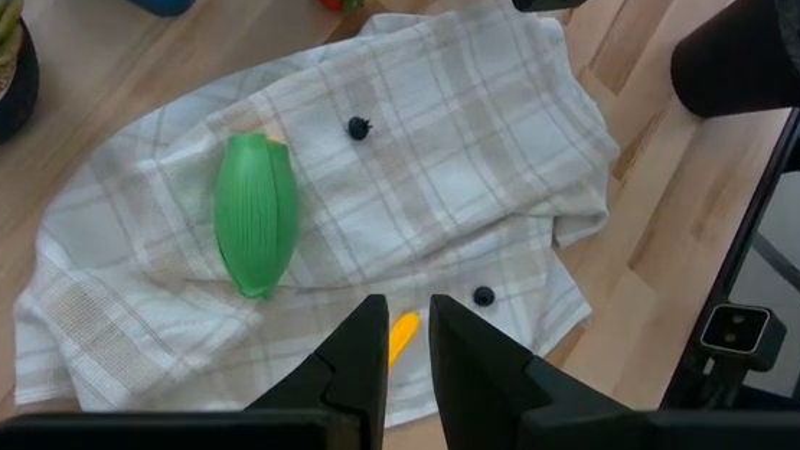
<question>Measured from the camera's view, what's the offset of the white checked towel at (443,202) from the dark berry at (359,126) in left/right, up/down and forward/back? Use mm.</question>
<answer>Right by 58 mm; down by 47 mm; forward by 30 mm.</answer>
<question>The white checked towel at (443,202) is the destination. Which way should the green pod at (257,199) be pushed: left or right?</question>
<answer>Right.</answer>
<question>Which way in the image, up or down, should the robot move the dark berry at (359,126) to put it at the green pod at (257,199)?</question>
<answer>Down.</answer>
